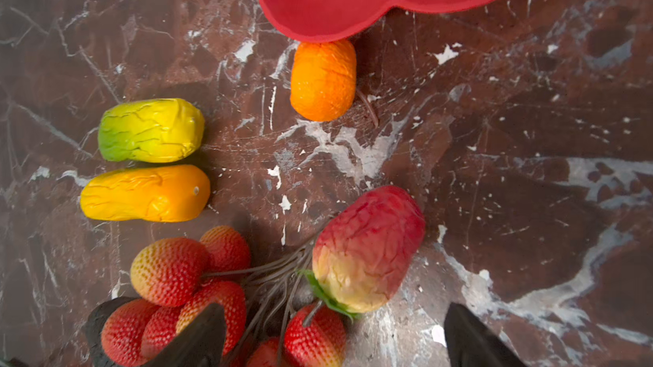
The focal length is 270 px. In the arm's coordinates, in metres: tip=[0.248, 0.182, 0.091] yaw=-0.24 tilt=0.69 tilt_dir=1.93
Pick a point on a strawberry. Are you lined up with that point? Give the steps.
Strawberry: at (366, 248)
Going straight down, the gripper lands at: (363, 279)
Gap right in the image ≈ 0.001 m
Gap up in the image ≈ 0.014 m
Image right, in the arm's axes = (cos(yaw), sin(yaw)) = (cos(-0.24), sin(-0.24)) = (0.971, -0.238)
Image up, in the arm's axes = (-sin(yaw), cos(yaw)) = (0.238, 0.971)
Move = gap right · image right + gap up · image up = 0.001 · (0.971, -0.238) + 0.014 · (0.238, 0.971) = (0.004, 0.013) m
Goal = tip + move = (0.248, 0.182) + (0.004, 0.013) = (0.252, 0.195) m
Distance to move = √(0.004² + 0.013²) = 0.014 m
Lined up (within 0.02 m)? 0.014 < 0.02, so yes
